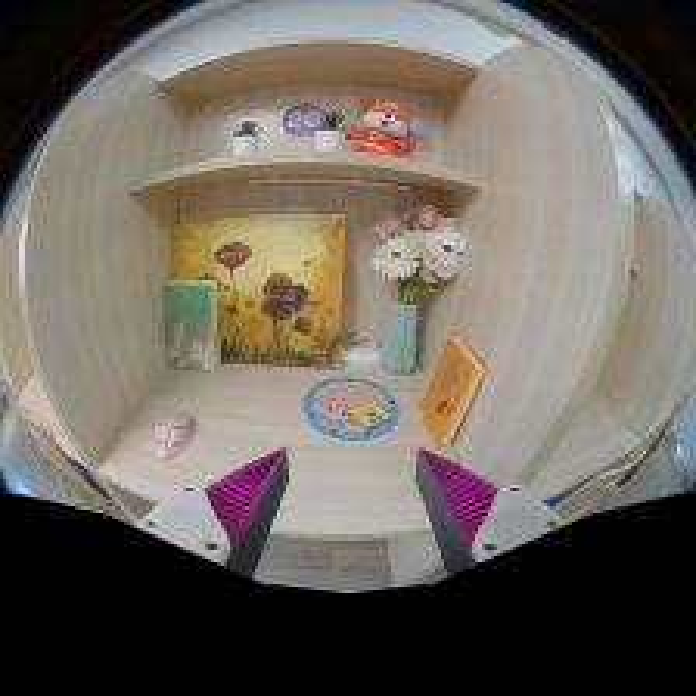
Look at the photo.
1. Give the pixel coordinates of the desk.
(312, 467)
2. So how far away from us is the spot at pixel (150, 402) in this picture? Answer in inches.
21.0 inches.
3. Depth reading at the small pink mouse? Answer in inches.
16.7 inches.
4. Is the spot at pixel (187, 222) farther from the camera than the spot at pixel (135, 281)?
Yep.
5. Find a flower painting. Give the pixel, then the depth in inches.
(262, 287), 26.0 inches
